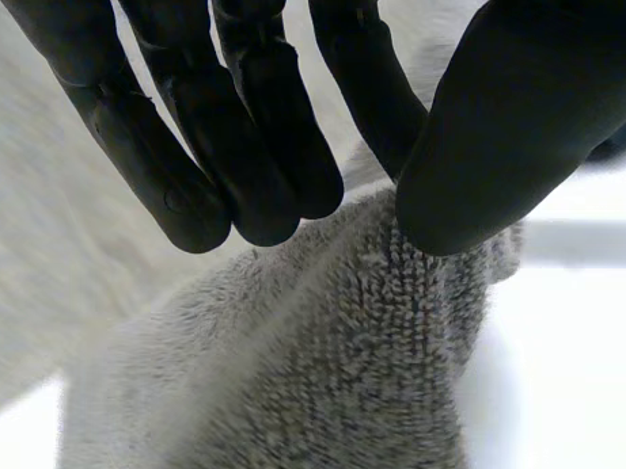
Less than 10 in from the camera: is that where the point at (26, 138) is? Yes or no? No.
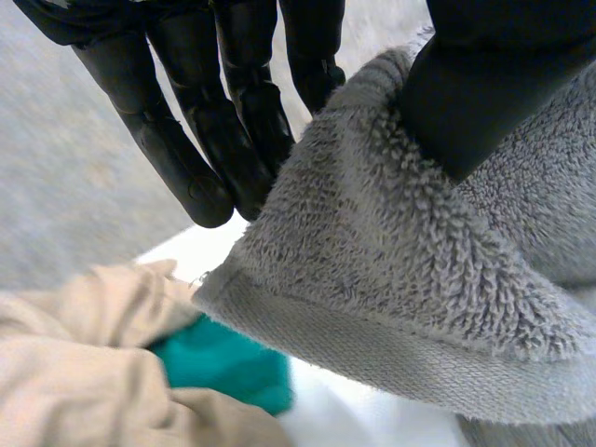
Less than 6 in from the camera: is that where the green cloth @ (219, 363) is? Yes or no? No.
